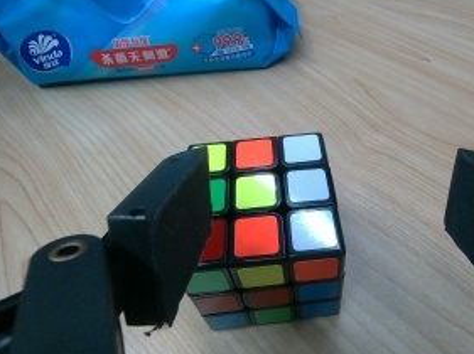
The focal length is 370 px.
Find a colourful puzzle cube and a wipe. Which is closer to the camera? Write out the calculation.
Colourful puzzle cube: pixel (267, 278), depth ≈ 12.1 cm
Wipe: pixel (110, 17), depth ≈ 24.1 cm
Comparison: 12.1 < 24.1
Closer: colourful puzzle cube
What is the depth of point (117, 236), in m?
0.07
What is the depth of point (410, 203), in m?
0.19
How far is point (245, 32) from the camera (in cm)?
25.6
